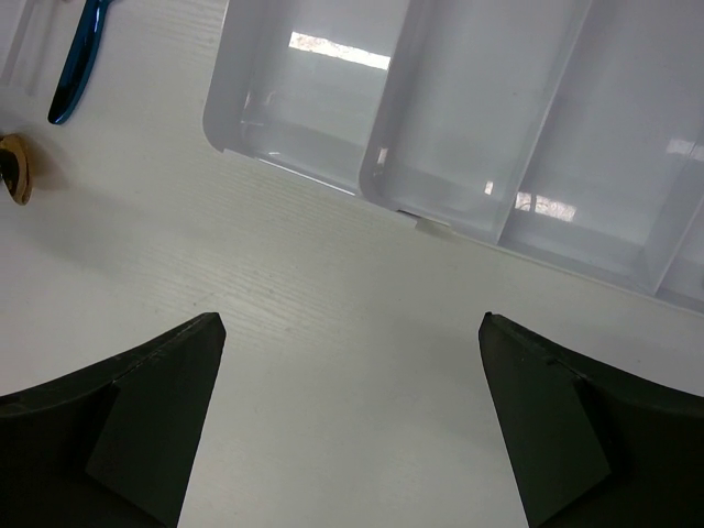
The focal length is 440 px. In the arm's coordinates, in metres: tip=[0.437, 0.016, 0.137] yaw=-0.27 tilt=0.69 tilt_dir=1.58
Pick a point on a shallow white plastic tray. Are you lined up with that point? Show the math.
Shallow white plastic tray: pixel (536, 125)
Going straight down, the gripper lands at: (398, 254)
Error right in the image ≈ 0.076 m
Error up in the image ≈ 0.075 m
Image right, in the arm's axes = (cos(yaw), sin(yaw)) = (cos(-0.27), sin(-0.27)) = (0.964, -0.267)
Image up, in the arm's axes = (-sin(yaw), cos(yaw)) = (0.267, 0.964)
Move = error right × image right + error up × image up = 0.076 × (0.964, -0.267) + 0.075 × (0.267, 0.964) = (0.093, 0.052) m
New position = tip + move = (0.437, 0.016) + (0.093, 0.052) = (0.530, 0.068) m
Length of the move = √(0.093² + 0.052²) = 0.107 m
Lined up (within 0.02 m)? 0.107 ≥ 0.02, so no
